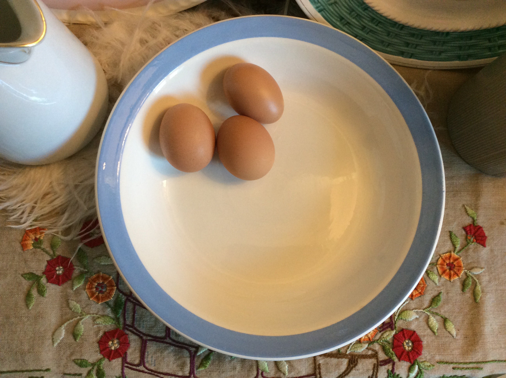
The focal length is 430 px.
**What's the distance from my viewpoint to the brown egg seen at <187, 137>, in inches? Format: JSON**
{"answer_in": 13.0}

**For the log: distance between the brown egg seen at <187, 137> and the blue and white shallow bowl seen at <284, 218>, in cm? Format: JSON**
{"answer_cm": 10.5}

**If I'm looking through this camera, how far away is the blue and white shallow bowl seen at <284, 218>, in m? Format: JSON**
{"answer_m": 0.360}

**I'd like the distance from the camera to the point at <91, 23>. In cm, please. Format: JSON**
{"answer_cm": 39.8}

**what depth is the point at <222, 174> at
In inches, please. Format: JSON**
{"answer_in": 14.3}

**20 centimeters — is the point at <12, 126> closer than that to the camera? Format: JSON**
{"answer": false}

